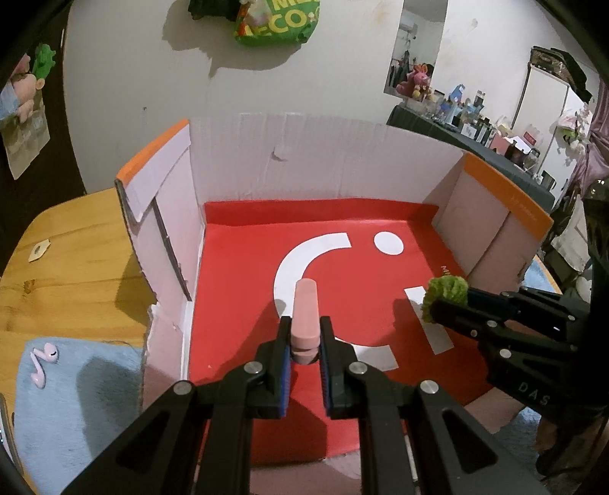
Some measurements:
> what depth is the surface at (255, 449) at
about 3.8 inches
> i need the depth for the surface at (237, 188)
about 7.6 inches
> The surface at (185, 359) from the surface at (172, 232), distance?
about 3.2 inches
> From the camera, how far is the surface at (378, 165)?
about 7.9 inches
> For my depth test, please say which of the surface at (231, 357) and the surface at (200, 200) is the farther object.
the surface at (200, 200)
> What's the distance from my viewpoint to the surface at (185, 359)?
about 5.0 inches
